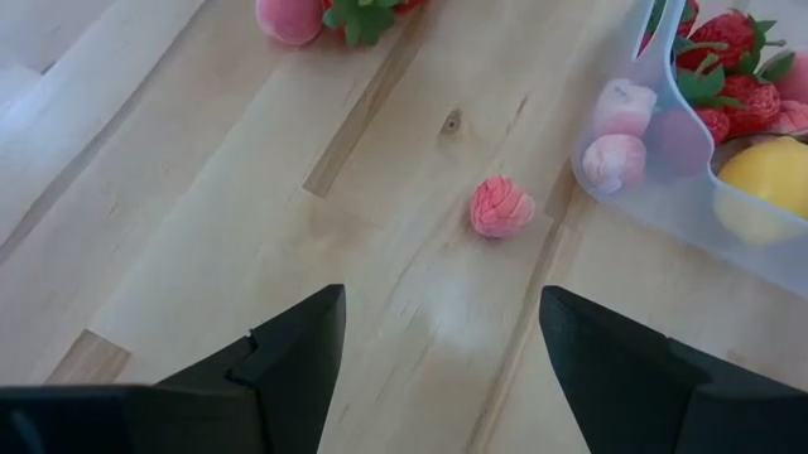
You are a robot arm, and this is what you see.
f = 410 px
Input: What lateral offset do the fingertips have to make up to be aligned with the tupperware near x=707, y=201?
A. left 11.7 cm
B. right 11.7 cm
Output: B
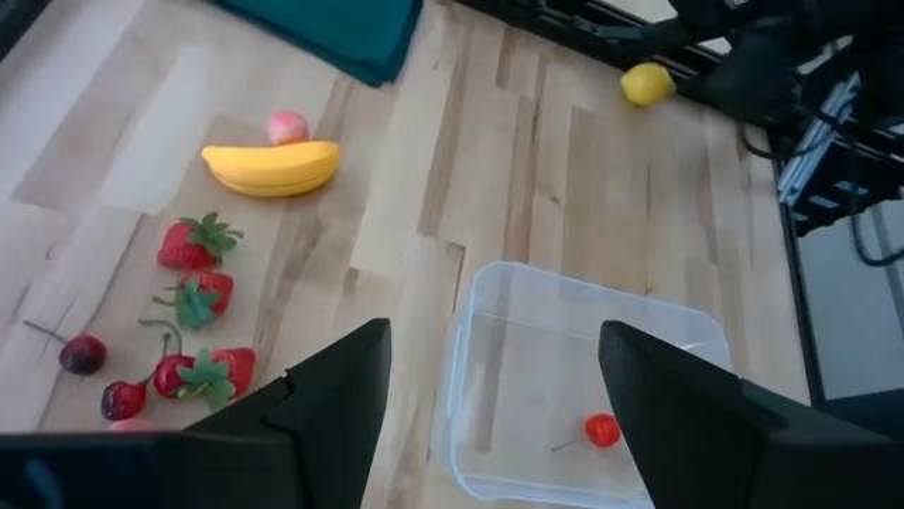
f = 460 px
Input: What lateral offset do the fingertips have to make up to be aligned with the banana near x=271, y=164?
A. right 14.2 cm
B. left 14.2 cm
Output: B
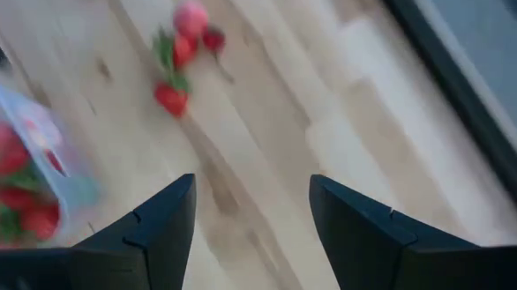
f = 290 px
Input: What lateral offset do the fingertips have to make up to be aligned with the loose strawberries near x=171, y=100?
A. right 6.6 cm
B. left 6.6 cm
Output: B
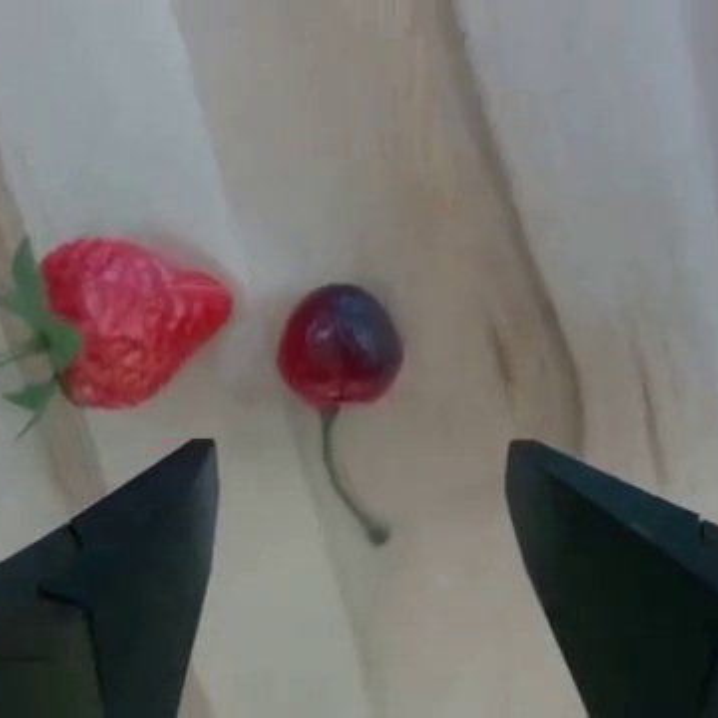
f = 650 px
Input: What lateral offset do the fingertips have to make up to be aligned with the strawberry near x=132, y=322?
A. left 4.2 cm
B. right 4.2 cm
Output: A
